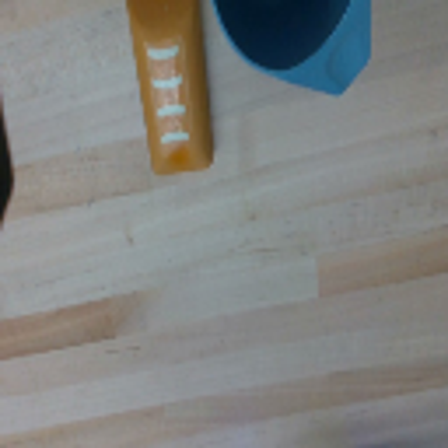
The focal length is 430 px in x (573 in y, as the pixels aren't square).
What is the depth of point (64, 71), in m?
0.323
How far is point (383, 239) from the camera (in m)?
0.371
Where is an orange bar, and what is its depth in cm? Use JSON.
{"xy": [173, 96], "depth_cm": 30.6}
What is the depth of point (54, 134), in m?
0.341
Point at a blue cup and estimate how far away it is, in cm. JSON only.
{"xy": [299, 40], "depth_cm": 23.9}
